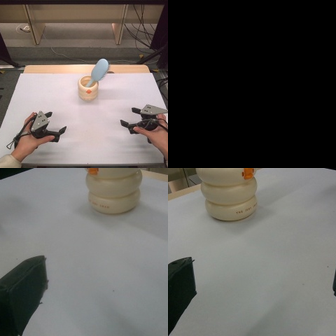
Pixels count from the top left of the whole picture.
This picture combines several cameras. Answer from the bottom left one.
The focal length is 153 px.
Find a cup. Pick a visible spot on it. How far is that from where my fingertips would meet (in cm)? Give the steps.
Where the fingertips would meet: pixel (110, 260), depth ≈ 11.2 cm
Cup: pixel (113, 190), depth ≈ 25.3 cm
Ahead = object depth - fingertip depth = 25.3 - 11.2 = 14.1 cm
Right of the fingertips ≈ 1.7 cm
Down from the fingertips ≈ -11.0 cm
Distance = sqrt(ahead^2 + right^2 + down^2) = sqrt(14.1^2 + 1.7^2 + (-11.0)^2) = 18.0 cm
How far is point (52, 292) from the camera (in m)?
0.183
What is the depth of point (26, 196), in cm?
38.4
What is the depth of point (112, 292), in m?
0.177
